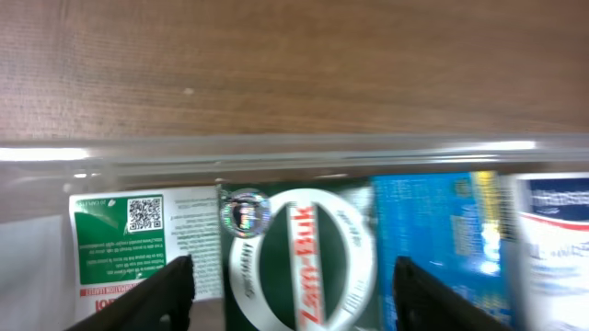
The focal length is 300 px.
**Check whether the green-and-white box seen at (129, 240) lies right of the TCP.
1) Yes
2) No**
2

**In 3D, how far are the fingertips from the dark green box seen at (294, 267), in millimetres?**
17 millimetres.

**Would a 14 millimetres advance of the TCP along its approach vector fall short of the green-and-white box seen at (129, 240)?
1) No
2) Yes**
2

